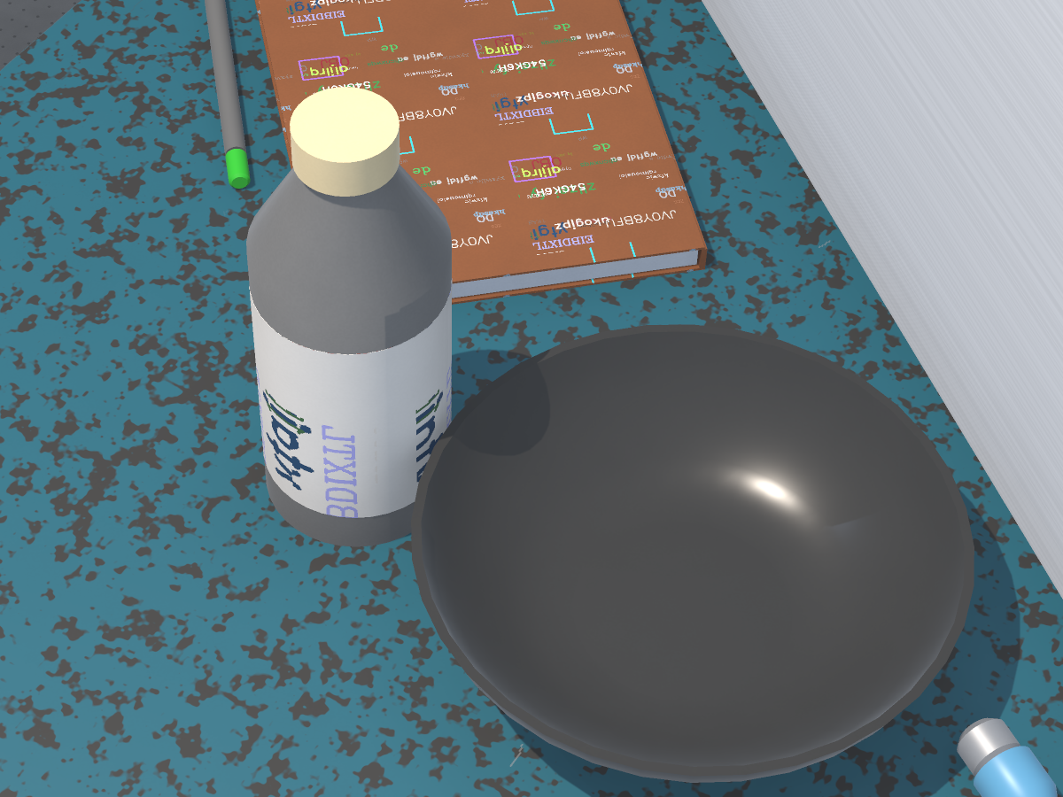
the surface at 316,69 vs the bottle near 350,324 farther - The surface at 316,69.
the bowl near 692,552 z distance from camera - 0.783 meters.
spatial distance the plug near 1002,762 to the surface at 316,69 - 0.364 meters.
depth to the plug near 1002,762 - 0.719 meters.
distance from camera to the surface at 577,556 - 0.780 meters.
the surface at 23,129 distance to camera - 0.902 meters.
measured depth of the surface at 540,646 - 0.756 meters.
